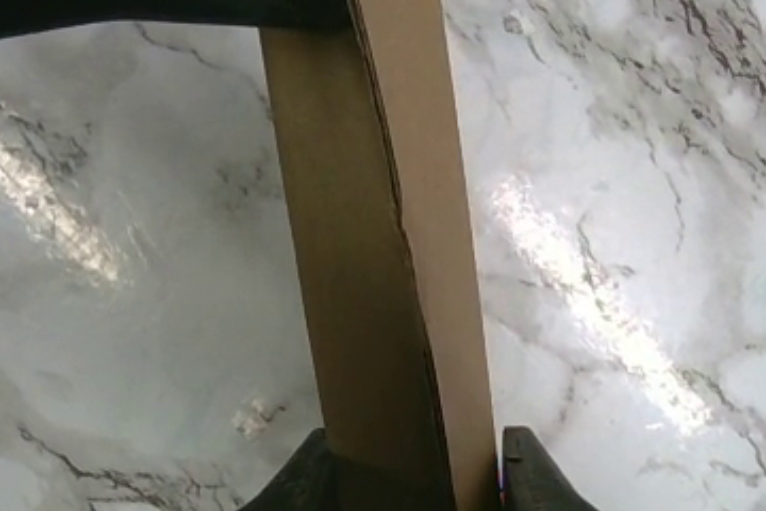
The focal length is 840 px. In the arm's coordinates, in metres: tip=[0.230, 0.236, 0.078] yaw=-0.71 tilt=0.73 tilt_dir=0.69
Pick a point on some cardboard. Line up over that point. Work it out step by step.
Cardboard: pixel (364, 116)
Where the gripper would land: (429, 449)
Error right in the picture: about -0.011 m
Error up in the picture: about 0.054 m
Picture right, in the arm's axes = (cos(yaw), sin(yaw)) = (cos(-0.71), sin(-0.71)) = (0.758, -0.652)
Picture up, in the arm's axes = (-sin(yaw), cos(yaw)) = (0.652, 0.758)
Move = error right * picture right + error up * picture up = -0.011 * (0.758, -0.652) + 0.054 * (0.652, 0.758) = (0.027, 0.048) m
New position = tip + move = (0.230, 0.236) + (0.027, 0.048) = (0.257, 0.284) m
Distance to move = sqrt(0.027^2 + 0.048^2) = 0.055 m
Lined up before the move (within 0.02 m)? 0.055 >= 0.02, so no
